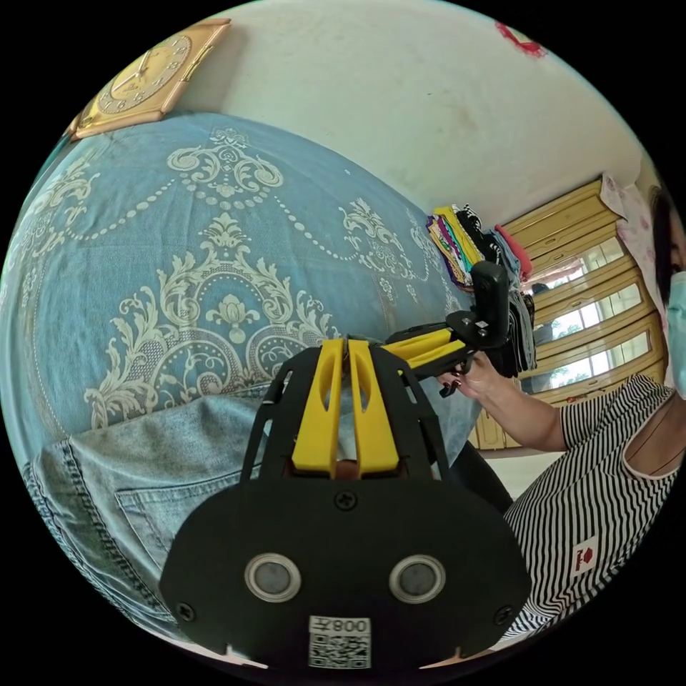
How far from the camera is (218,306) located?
0.279m

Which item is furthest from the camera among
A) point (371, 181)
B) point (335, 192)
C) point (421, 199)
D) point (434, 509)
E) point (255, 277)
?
point (421, 199)

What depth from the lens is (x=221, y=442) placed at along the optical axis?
18.8 cm

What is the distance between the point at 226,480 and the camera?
0.172m

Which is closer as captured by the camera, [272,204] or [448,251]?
[272,204]

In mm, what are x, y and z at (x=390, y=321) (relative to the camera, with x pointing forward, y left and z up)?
(560, -122, 82)

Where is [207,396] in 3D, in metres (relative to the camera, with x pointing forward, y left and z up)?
(0.206, 0.171, -0.057)

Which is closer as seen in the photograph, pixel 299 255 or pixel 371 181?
pixel 299 255

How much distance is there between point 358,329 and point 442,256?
1.075m

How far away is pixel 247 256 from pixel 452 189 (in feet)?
5.208

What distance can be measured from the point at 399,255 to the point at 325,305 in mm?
492

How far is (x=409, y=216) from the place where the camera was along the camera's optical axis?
100.6 centimetres

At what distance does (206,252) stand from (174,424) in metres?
0.286

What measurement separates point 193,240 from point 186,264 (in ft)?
0.181

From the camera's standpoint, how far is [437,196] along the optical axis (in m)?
1.145

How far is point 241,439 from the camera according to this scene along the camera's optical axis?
206mm

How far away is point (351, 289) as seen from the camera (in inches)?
19.39

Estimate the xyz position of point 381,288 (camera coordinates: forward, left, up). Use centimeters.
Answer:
(57.6, -10.0, 18.3)

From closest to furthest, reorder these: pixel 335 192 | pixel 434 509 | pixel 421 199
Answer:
pixel 434 509
pixel 335 192
pixel 421 199

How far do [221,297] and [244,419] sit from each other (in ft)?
0.660

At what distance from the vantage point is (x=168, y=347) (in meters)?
0.216

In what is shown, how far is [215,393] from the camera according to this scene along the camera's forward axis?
0.245 meters

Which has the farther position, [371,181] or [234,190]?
[371,181]
